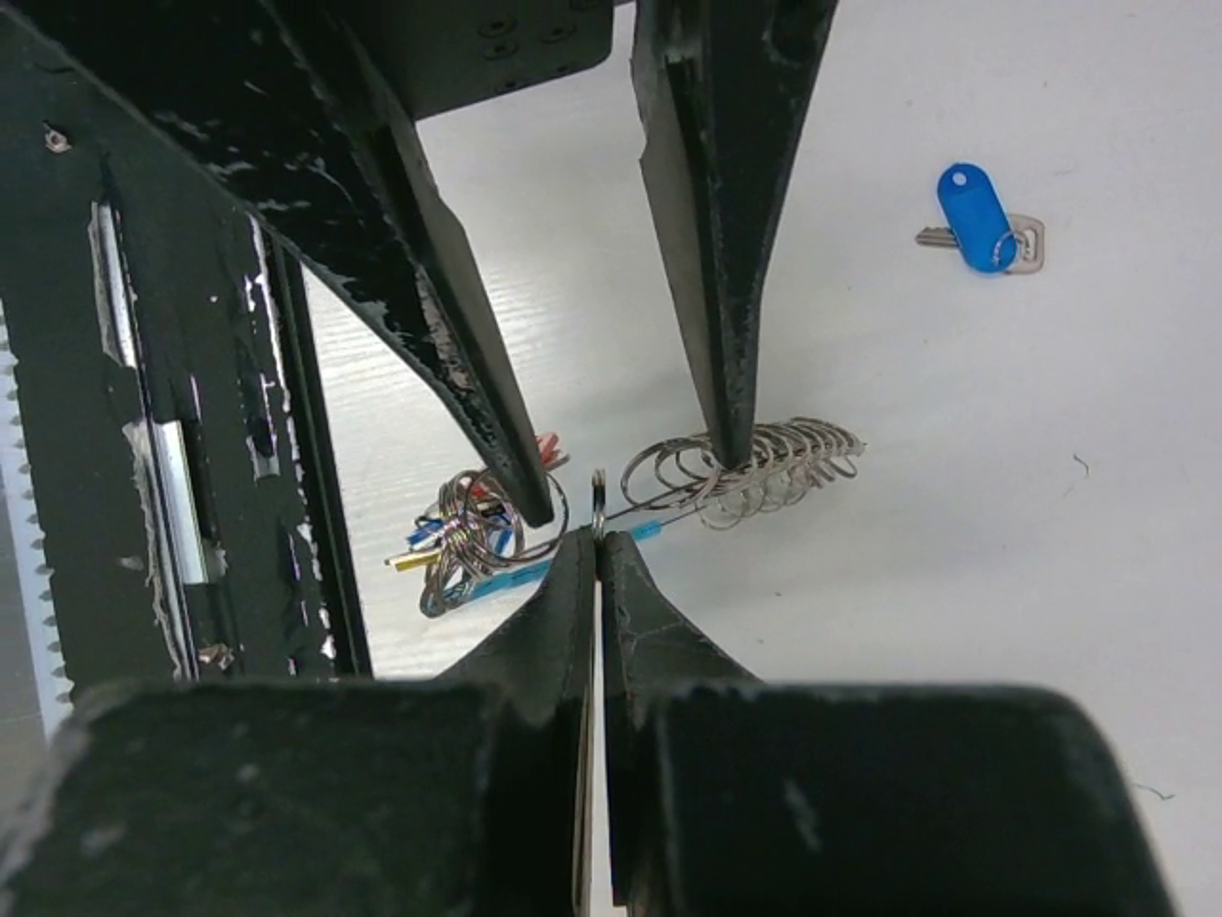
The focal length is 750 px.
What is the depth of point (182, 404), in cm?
31.3
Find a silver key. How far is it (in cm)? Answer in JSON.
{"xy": [1028, 230], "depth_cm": 31.0}
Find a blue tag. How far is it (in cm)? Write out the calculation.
Position in the image: (969, 201)
Edge pixels: (953, 165), (1000, 271)
Size in the image = sqrt((1000 - 953)^2 + (271 - 165)^2) = 116 px
Real size: about 4.9 cm
Depth = focal length * real size / size in the image = 750 * 4.9 / 116 = 31.7 cm
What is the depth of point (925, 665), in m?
0.305
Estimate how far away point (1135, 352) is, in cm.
30.8
